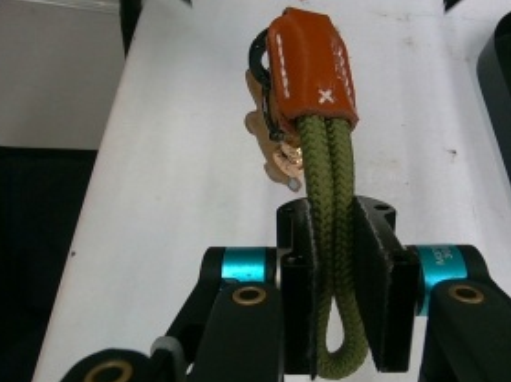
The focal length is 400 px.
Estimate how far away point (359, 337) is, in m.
0.095
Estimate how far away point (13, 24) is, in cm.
125.6
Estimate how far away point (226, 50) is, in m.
0.336
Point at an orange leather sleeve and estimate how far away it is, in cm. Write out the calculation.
Position in the image: (306, 46)
Edges: (272, 73), (348, 64)
Span in pixels = √((348 − 272)² + (73 − 64)²) = 77 px
True span ≈ 1.7 cm
Depth = focal length × true span ÷ span in pixels = 400 × 1.7 ÷ 77 = 8.8 cm
